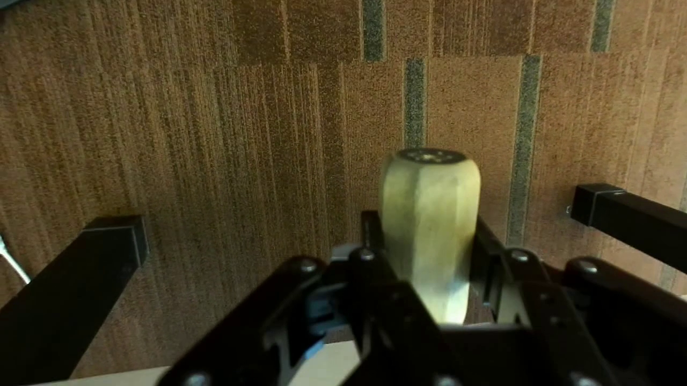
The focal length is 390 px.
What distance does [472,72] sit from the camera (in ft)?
3.28

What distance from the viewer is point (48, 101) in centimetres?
81.6

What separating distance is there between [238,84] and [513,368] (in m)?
0.89

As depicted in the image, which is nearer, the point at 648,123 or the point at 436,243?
the point at 436,243

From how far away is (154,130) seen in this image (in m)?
0.87

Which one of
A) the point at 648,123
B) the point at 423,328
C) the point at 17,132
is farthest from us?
the point at 648,123

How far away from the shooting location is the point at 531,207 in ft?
3.84

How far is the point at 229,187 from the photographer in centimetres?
94.5

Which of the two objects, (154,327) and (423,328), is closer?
(423,328)

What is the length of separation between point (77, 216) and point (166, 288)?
0.855 feet

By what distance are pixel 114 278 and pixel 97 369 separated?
1.405ft

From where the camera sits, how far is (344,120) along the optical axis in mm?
962

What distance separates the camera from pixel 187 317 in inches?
40.29

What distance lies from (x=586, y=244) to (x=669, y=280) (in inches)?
16.26

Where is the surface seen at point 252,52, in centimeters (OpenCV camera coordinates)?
(-21.0, -31.3, 86.8)

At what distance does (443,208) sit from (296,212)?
0.88m

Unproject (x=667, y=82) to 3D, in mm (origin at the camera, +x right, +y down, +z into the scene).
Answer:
(918, -323, 1130)

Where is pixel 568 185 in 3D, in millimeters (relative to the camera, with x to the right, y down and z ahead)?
(656, -27, 1173)

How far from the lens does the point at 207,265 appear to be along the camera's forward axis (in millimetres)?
989

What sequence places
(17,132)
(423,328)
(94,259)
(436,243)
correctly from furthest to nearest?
(17,132), (94,259), (436,243), (423,328)

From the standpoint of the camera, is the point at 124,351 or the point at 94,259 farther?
the point at 124,351

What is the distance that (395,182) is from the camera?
5.54 inches

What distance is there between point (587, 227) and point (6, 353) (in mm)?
1403
